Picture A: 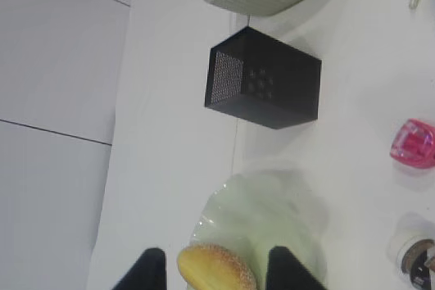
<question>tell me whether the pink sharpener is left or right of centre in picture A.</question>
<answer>right</answer>
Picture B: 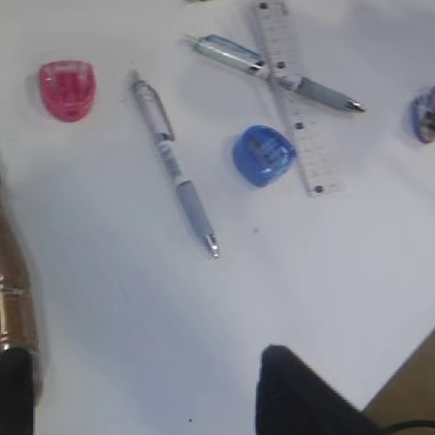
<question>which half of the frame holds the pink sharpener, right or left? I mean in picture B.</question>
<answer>left</answer>
